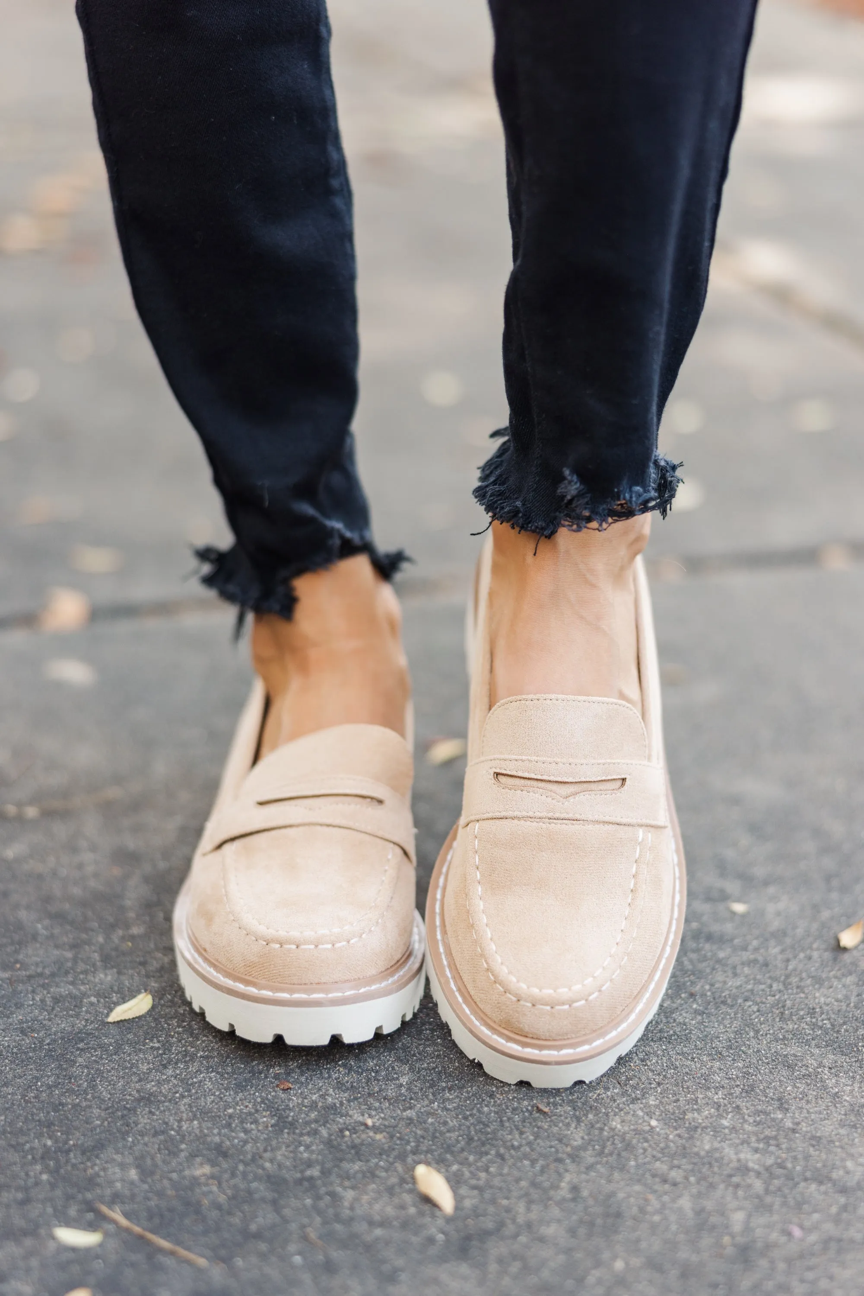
From where the picture was taken, the white lug sole at <309, 1007> is about 677 mm away.
From where the picture was taken, the beige suede loafer at <558, 876> is about 680 mm away.
From where the picture was taken, the spot at pixel <355, 734> is about 770 mm away.
